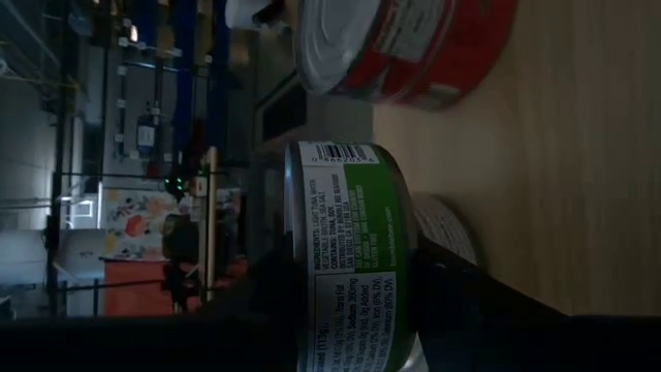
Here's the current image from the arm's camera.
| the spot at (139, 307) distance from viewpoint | 9.1 feet |
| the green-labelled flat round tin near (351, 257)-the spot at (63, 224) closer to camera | The green-labelled flat round tin near (351, 257) |
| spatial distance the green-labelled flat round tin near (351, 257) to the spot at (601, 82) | 0.3 feet |
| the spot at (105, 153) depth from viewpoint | 12.6 feet |
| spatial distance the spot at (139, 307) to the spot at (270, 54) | 9.1 feet |
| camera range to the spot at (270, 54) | 12.0 feet |
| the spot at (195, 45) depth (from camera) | 13.2 feet |
